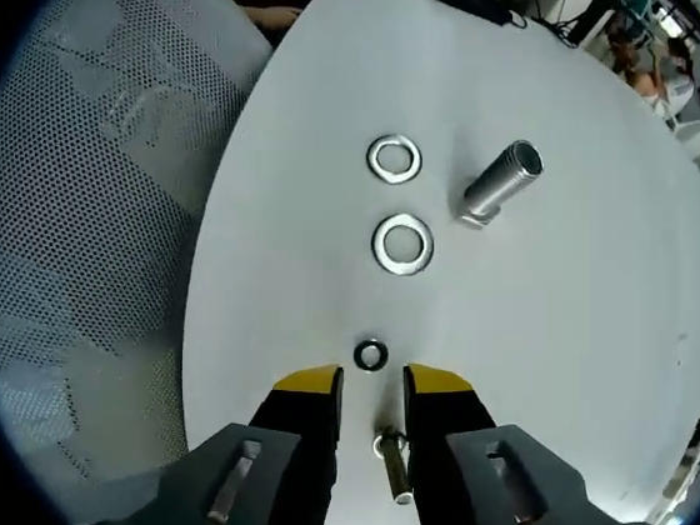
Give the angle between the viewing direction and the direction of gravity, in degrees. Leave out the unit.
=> 7
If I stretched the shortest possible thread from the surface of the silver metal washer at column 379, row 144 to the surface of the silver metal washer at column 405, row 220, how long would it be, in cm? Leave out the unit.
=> 2.0
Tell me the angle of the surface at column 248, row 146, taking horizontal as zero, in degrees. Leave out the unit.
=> 0
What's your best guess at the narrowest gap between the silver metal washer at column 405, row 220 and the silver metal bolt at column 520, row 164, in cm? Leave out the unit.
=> 1.9
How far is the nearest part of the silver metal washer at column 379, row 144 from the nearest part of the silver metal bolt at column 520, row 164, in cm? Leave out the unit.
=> 3.2
